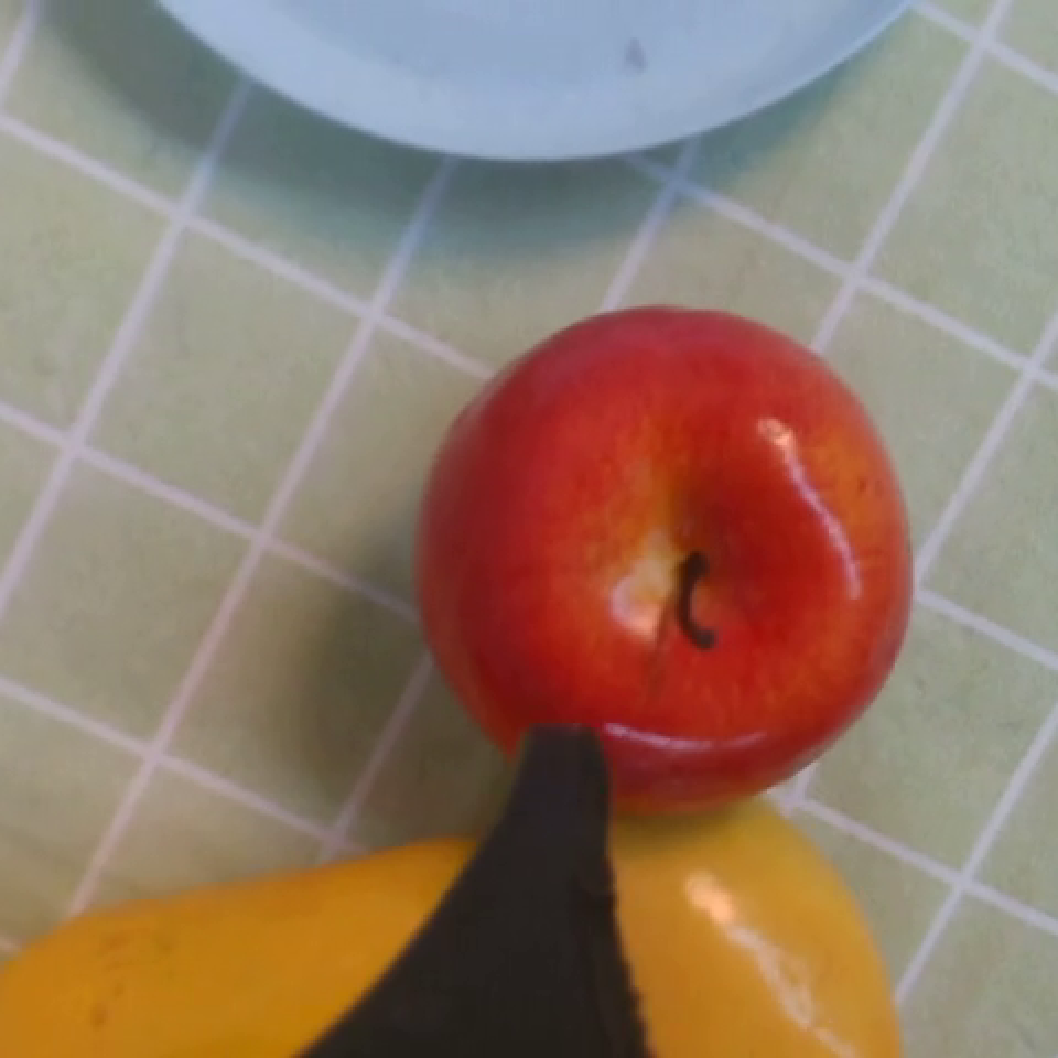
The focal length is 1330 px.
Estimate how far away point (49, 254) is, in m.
0.252
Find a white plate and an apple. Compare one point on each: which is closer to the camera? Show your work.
White plate: pixel (483, 78), depth ≈ 24.4 cm
Apple: pixel (666, 560), depth ≈ 19.5 cm
Compare the depths: 19.5 < 24.4
Closer: apple
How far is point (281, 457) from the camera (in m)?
0.258
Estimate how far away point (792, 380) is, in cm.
19.7
